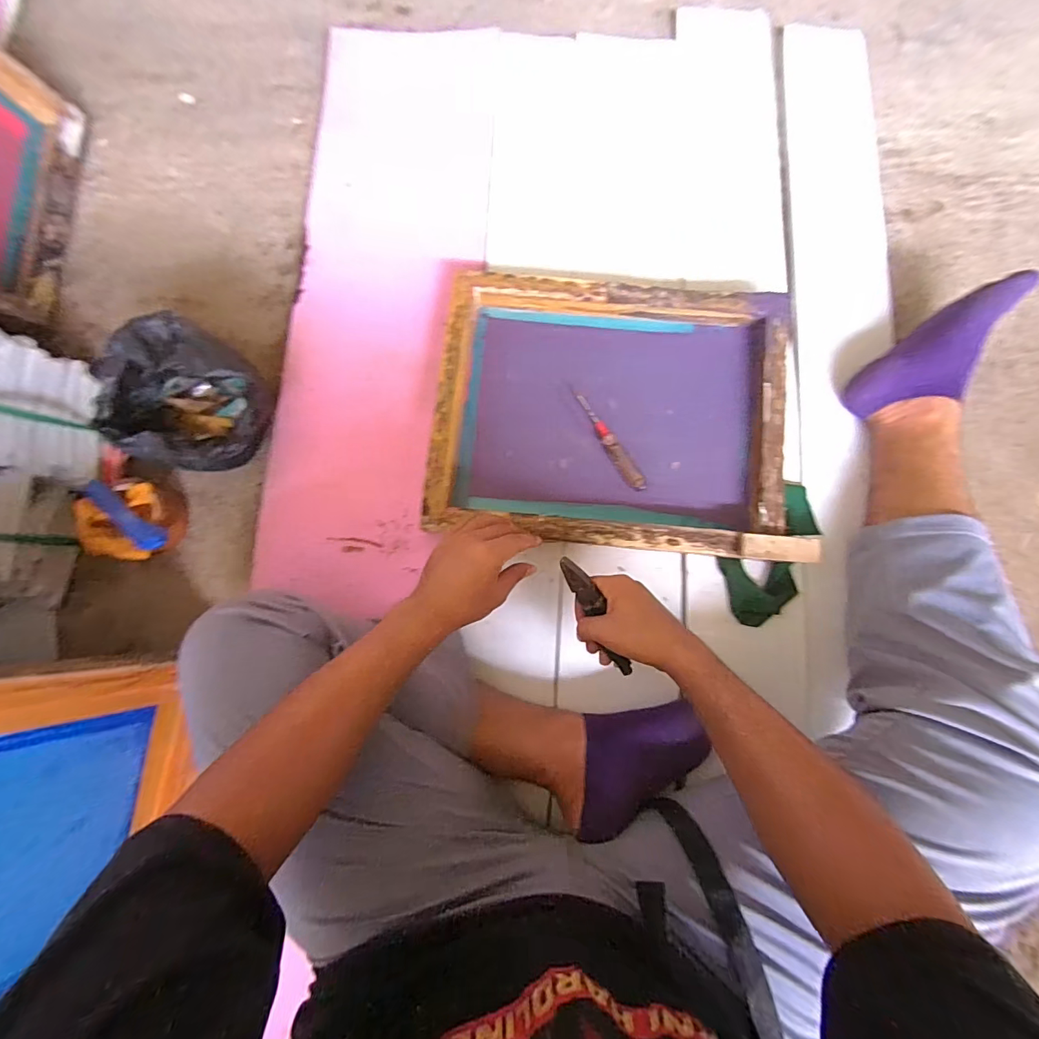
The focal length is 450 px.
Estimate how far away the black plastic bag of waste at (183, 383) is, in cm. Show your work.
Opposite edges: (96, 398), (274, 398)
True size ≈ 22.6 cm
Size in pixels = 274 − 96 = 178 px
Depth = focal length × true size / size in pixels = 450 × 22.6 / 178 = 57.1 cm
